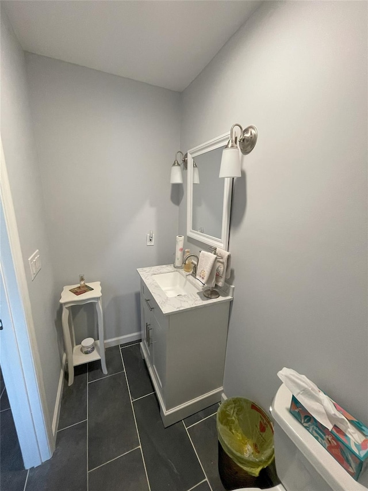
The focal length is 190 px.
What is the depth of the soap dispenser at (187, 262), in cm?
163.5
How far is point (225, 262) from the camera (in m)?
1.184
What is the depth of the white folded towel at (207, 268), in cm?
120.3
